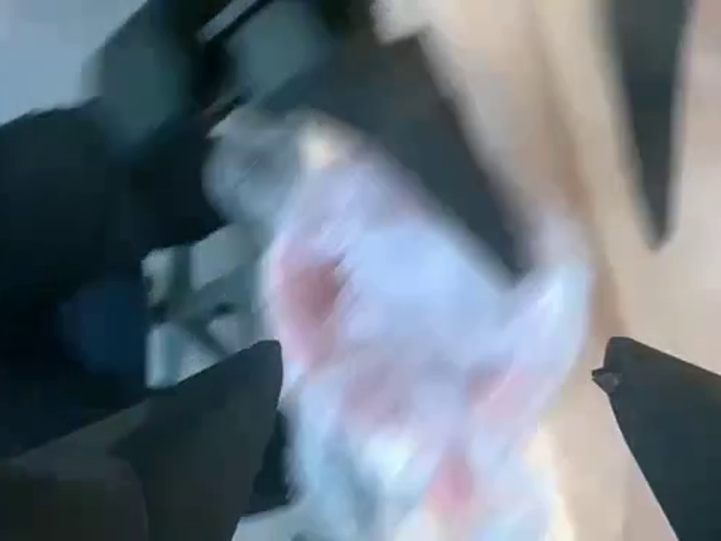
**Question:** For this image, determine the depth of pixel <558, 69>.
**Answer:** 8.5 inches.

**Question:** So how far away from us is pixel <165, 426> in this picture?
**Answer:** 2.6 inches.

**Question:** How far from pixel <688, 287> is pixel <558, 69>?
**Answer:** 4.4 inches.

**Question:** What's the distance to pixel <445, 96> from the camera position?
**Answer:** 4.8 inches.

**Question:** I'm wondering how far pixel <582, 74> is from pixel <574, 495>.
**Answer:** 7.5 inches.

